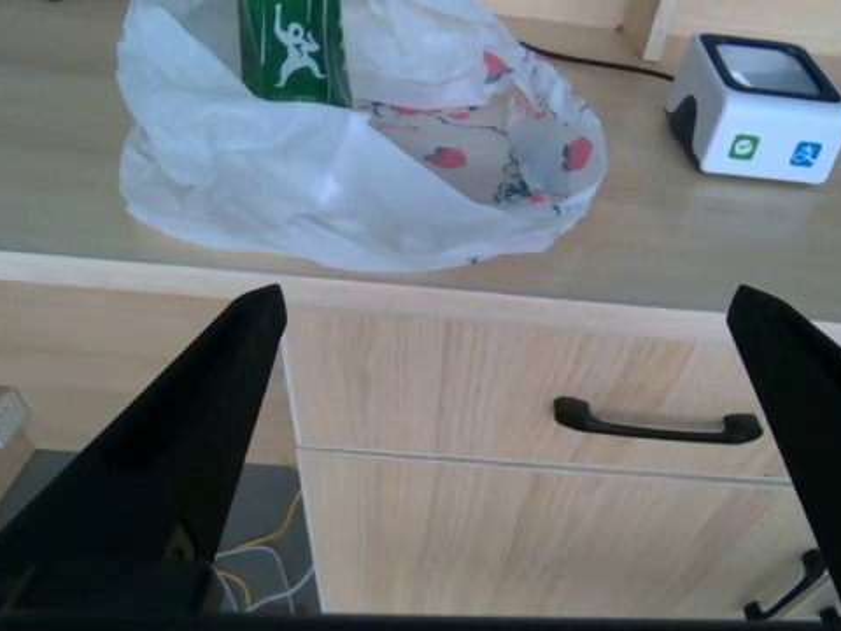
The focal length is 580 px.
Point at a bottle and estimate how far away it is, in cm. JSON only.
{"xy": [291, 35], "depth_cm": 32.0}
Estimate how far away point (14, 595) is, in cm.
6.0
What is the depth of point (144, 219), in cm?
28.6
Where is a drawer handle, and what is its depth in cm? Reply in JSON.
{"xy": [740, 432], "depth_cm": 34.4}
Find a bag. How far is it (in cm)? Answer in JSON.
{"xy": [307, 156], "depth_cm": 21.2}
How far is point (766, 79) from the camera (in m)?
0.397
